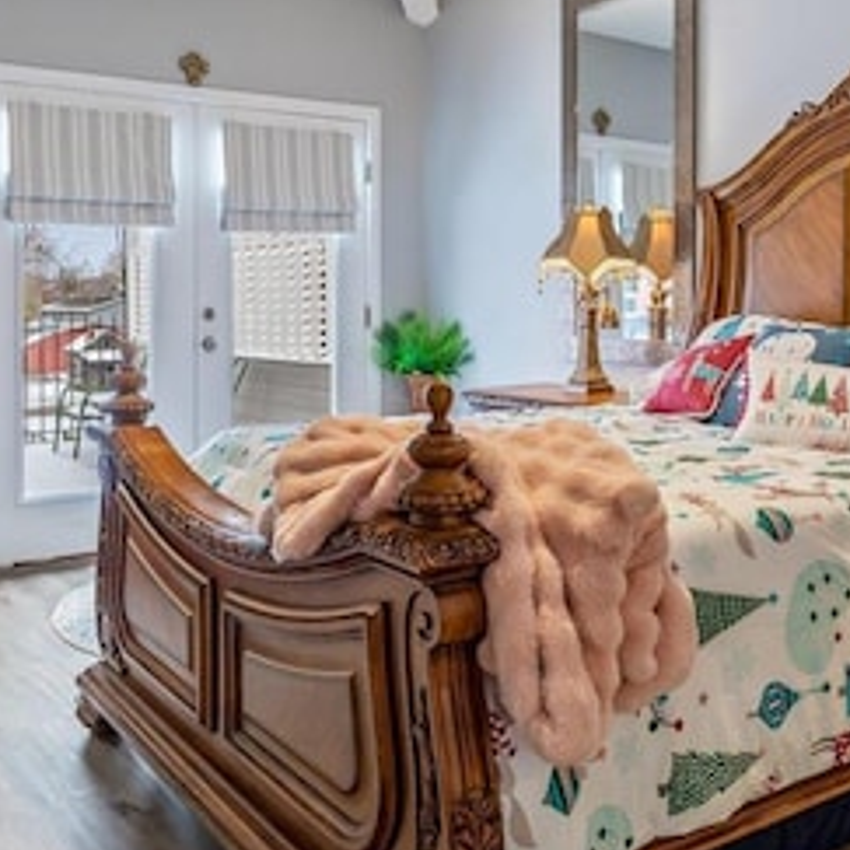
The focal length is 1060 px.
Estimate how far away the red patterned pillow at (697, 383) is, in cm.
356.1
